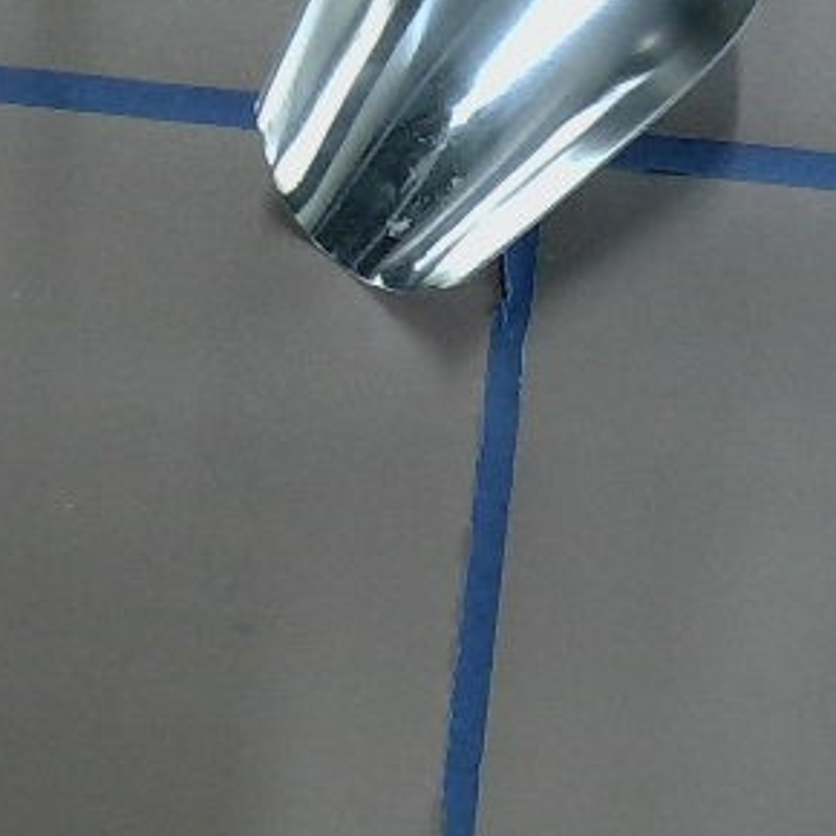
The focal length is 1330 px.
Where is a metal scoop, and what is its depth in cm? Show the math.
Location: (511, 15)
Edges: (272, 77), (696, 77)
Apparent size = 696 - 272 = 424 px
Physical size ≈ 10.7 cm
Distance = focal length × physical size / apparent size = 1330 × 10.7 / 424 = 33.6 cm
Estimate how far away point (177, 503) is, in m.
0.360
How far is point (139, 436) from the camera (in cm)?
36.0
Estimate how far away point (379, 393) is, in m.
0.359
